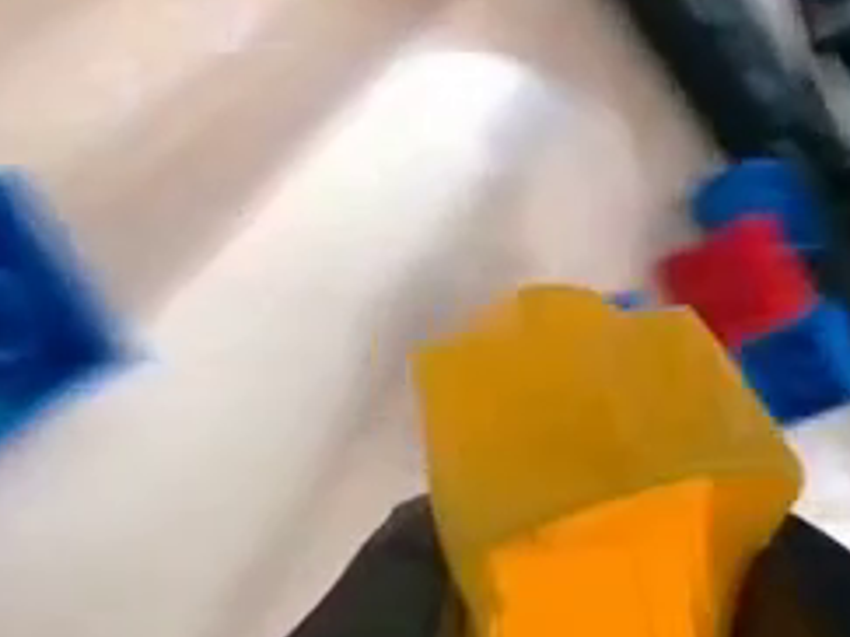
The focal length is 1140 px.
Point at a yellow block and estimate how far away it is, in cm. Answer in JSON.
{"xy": [613, 463], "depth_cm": 9.9}
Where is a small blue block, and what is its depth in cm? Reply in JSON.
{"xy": [816, 369], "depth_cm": 34.6}
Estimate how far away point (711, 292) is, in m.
0.330
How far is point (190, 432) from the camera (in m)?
0.191
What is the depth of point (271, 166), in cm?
22.9
